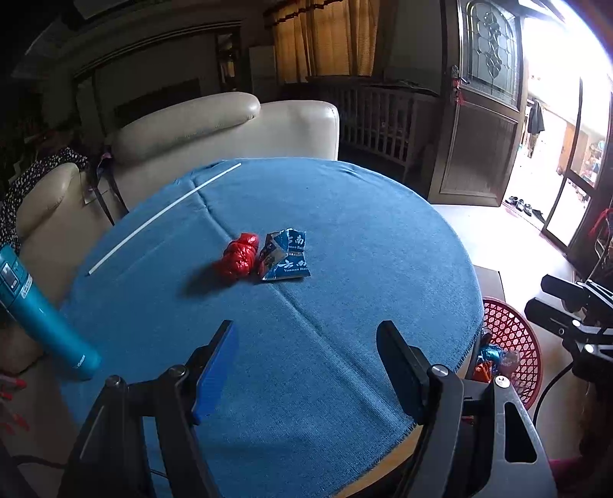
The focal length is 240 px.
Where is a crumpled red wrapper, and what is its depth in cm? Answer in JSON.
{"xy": [238, 256], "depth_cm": 32.4}
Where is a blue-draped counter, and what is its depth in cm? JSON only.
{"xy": [345, 238], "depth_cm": 40.8}
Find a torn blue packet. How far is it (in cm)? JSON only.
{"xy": [286, 256], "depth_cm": 35.0}
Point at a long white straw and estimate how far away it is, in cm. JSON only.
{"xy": [160, 213], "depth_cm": 51.8}
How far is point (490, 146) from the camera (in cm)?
125.8
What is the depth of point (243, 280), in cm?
34.4
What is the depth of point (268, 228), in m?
0.437
